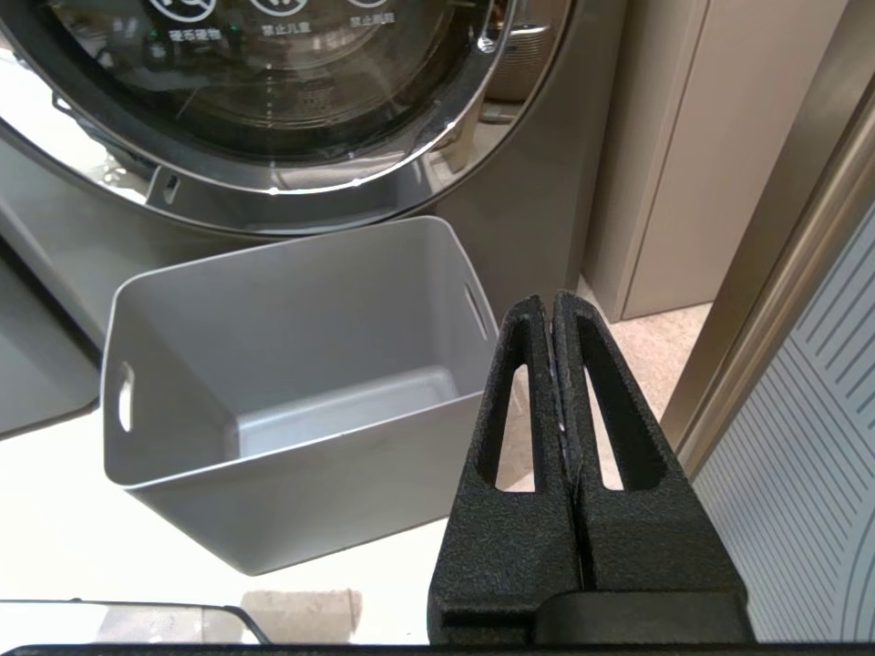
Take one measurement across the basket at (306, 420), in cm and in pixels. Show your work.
Real size ≈ 36.3 cm
Endpoints: (266, 246), (337, 550)
Size in pixels = sqrt((337 - 266)^2 + (550 - 246)^2) = 312 px
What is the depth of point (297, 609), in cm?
68.1
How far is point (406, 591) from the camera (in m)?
0.695
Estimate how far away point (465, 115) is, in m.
0.594
